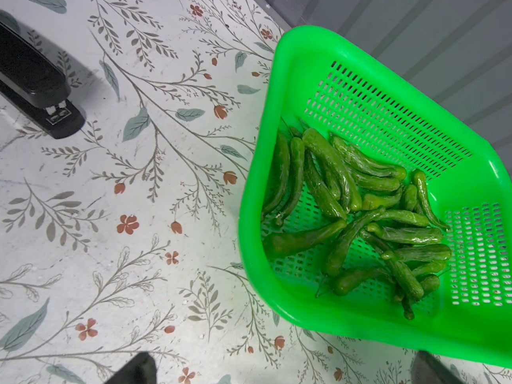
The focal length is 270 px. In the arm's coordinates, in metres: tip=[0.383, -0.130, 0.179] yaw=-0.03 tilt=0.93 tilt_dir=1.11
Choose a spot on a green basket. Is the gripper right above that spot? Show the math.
Green basket: at (374, 325)
Going straight down, the gripper lands at: (190, 337)
Error right in the picture ~ 0.113 m
Error up in the picture ~ 0.009 m
Picture right, in the arm's axes = (cos(yaw), sin(yaw)) = (cos(-0.03), sin(-0.03)) = (1.000, -0.030)
Picture up, in the arm's axes = (-sin(yaw), cos(yaw)) = (0.030, 1.000)
Move = error right * picture right + error up * picture up = 0.113 * (1.000, -0.030) + 0.009 * (0.030, 1.000) = (0.113, 0.006) m
New position = tip + move = (0.383, -0.130) + (0.113, 0.006) = (0.496, -0.124) m
Distance to move = sqrt(0.113**2 + 0.006**2) = 0.113 m
Lined up (within 0.02 m)? 0.113 >= 0.02, so no
